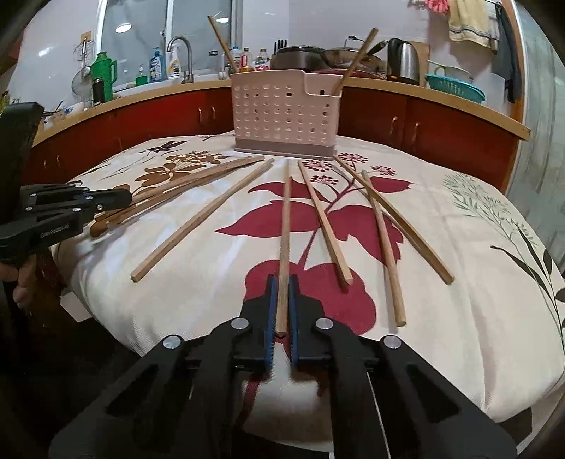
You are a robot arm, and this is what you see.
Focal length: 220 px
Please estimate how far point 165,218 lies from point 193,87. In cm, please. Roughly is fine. 84 cm
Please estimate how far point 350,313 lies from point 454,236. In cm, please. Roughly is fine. 15 cm
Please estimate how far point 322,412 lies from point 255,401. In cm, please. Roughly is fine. 3 cm
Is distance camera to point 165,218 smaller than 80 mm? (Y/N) N
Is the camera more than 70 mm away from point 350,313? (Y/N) Y
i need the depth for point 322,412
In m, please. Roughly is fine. 0.07 m
